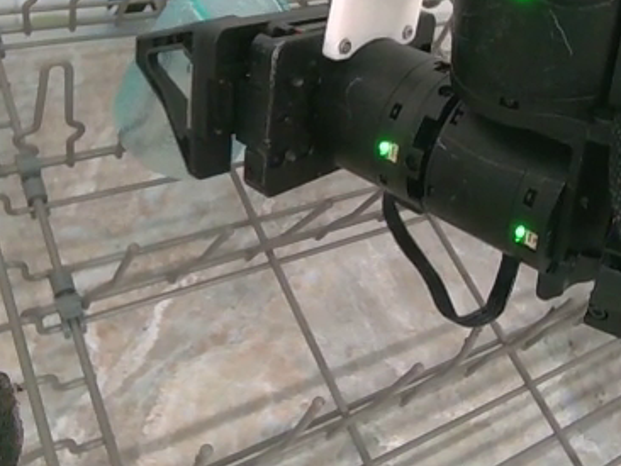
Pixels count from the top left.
Operator: Tell me how far into the scene the point at column 435, row 244 sits, measured from the camera. Give it in inches. Digits only.
Robot: 17.8
Operator: If I'm looking through this camera, how far away is the point at column 438, row 454? Give it in inches. Digits only.
Robot: 14.8
Operator: Given the point at column 509, row 271 and the point at column 143, row 168, return the one closer to the camera.
Robot: point at column 509, row 271
Operator: Pick the farther one: the point at column 206, row 444 or the point at column 234, row 107.
Robot: point at column 206, row 444
Operator: So how far away from us is the point at column 90, row 234 in this picture? Give it in inches. Digits only.
Robot: 15.4
Operator: Can you measure the point at column 234, row 107 to the point at column 143, row 168? Give it in inches. Digits only.
Robot: 7.1
